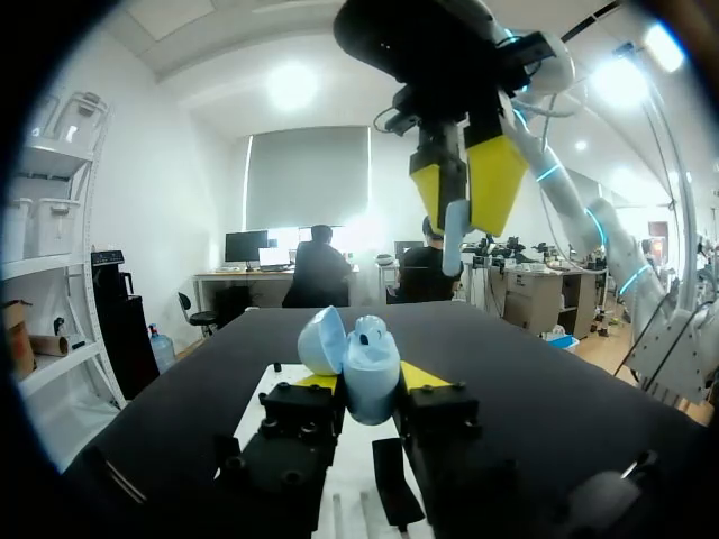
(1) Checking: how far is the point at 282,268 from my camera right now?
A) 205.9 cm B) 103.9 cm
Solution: A
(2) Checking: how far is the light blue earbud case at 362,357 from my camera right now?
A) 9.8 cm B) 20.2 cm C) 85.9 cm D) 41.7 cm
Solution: A
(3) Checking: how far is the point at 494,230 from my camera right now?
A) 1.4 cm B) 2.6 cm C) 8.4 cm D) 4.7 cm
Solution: C
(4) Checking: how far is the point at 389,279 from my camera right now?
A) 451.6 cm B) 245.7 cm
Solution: B
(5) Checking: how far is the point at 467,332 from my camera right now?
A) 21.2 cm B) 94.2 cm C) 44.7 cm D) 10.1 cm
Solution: C
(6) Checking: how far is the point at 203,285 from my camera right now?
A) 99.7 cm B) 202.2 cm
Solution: B
